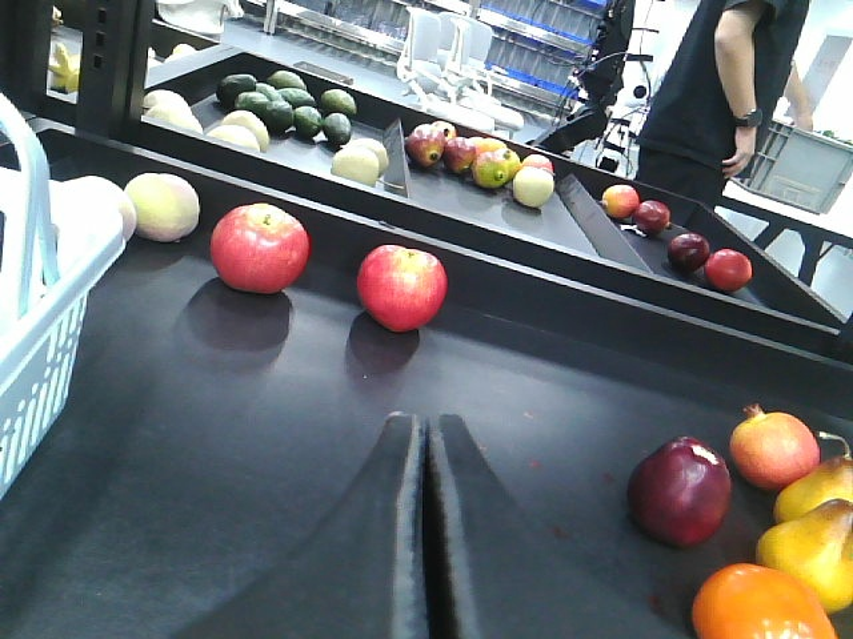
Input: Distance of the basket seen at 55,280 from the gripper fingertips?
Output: About 29.3 cm straight-line.
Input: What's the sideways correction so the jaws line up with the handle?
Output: 16.7 cm left.
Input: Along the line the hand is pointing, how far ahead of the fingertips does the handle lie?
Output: The handle is 17.8 cm ahead.
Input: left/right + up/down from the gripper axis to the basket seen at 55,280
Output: Go 18.6 cm left and 4.3 cm down.
